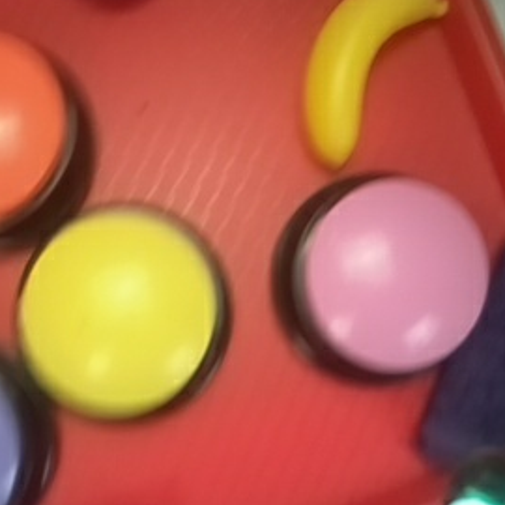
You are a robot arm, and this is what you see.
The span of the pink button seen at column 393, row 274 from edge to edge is 7.6 cm.
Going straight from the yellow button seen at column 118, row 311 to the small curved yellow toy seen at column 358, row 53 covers 14.2 cm.
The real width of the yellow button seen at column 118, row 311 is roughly 7.9 cm.
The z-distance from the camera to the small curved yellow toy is 24.6 cm.
